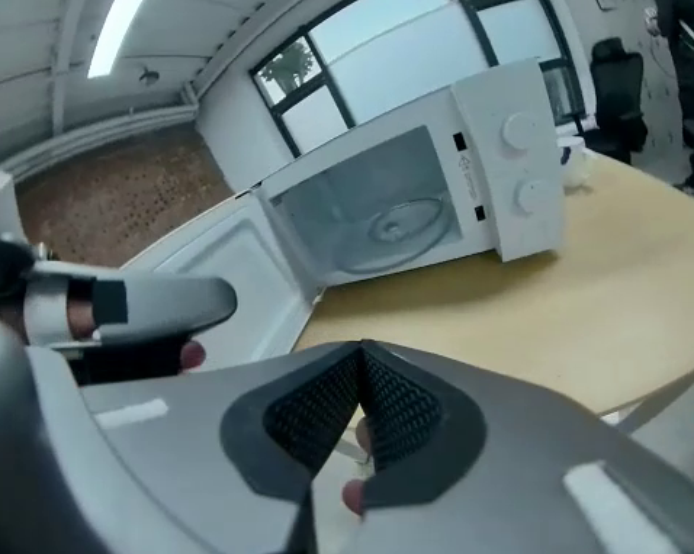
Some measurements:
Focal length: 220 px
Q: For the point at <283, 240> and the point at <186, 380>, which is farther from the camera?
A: The point at <283, 240>.
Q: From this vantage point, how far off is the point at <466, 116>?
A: Roughly 169 mm.
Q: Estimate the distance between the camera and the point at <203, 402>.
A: Roughly 59 mm.
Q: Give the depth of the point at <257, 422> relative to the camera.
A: Roughly 55 mm.
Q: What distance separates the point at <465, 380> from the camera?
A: Roughly 70 mm.
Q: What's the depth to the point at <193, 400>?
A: Roughly 58 mm.
